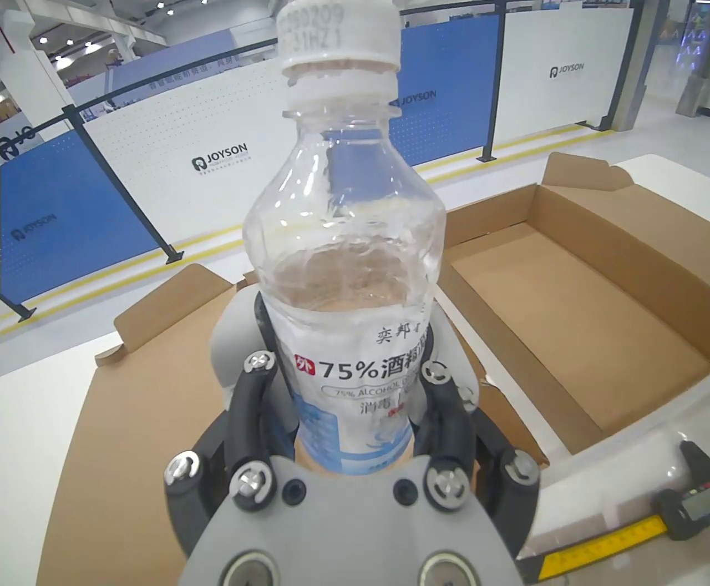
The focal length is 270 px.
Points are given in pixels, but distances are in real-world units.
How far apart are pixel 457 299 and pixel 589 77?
330.4 centimetres

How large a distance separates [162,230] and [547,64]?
3.41m

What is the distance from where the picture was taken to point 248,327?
105 mm

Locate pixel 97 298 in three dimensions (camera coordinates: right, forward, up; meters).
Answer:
(-2.006, 1.995, 0.046)

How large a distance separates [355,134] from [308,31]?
2.5cm

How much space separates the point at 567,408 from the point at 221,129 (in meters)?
2.31

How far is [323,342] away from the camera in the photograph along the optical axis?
79 millimetres

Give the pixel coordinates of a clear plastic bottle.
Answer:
(344, 244)

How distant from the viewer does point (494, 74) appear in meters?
1.95

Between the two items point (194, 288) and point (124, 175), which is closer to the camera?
point (194, 288)

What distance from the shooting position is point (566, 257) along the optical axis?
37.0 cm

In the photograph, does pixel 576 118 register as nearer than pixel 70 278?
No

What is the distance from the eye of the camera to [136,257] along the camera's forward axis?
2.19m

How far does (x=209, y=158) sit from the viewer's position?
6.165 feet

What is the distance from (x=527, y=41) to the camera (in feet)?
5.94

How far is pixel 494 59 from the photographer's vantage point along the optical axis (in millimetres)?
1873

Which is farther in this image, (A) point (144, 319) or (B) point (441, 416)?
(A) point (144, 319)

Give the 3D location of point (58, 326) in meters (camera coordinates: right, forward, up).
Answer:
(-2.210, 1.856, -0.161)
